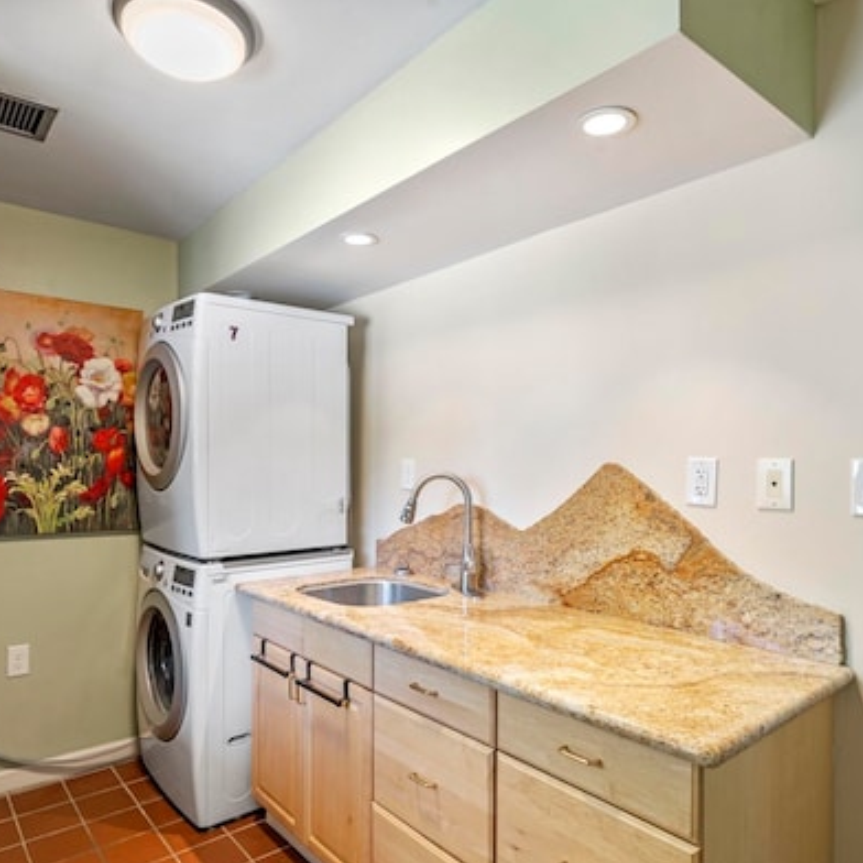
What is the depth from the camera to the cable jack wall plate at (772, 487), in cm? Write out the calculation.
Edge pixels: (774, 457), (774, 511)
Real size across the line of sight ≈ 12.4 cm
Size in the image = 511 - 457 = 54 px
Focal length ≈ 630 px
Distance = focal length · real size / size in the image = 630 · 12.4 / 54 = 144.7 cm
